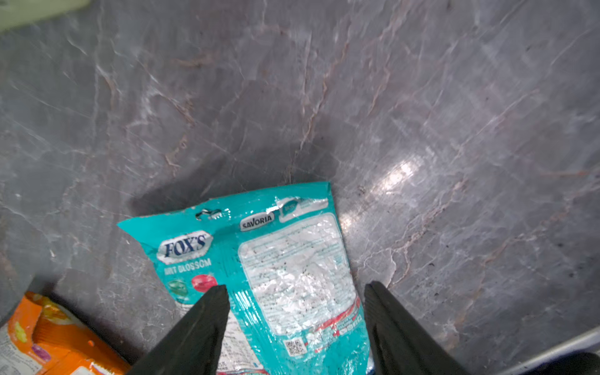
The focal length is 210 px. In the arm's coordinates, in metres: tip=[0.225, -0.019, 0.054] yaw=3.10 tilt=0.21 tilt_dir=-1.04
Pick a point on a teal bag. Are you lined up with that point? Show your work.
Teal bag: at (285, 259)
Where the gripper would land: (302, 261)
Error right in the picture ≈ -0.009 m
Error up in the picture ≈ 0.002 m
Picture right, in the arm's axes = (cos(yaw), sin(yaw)) = (cos(3.10), sin(3.10)) = (-0.999, 0.042)
Picture up, in the arm's axes = (-sin(yaw), cos(yaw)) = (-0.042, -0.999)
Move = error right × picture right + error up × picture up = -0.009 × (-0.999, 0.042) + 0.002 × (-0.042, -0.999) = (0.009, -0.002) m
Goal = tip + move = (0.225, -0.019) + (0.009, -0.002) = (0.234, -0.021) m
Distance to move = √(0.009² + (-0.002)²) = 0.009 m
Lined up (within 0.02 m)? 0.009 < 0.02, so yes
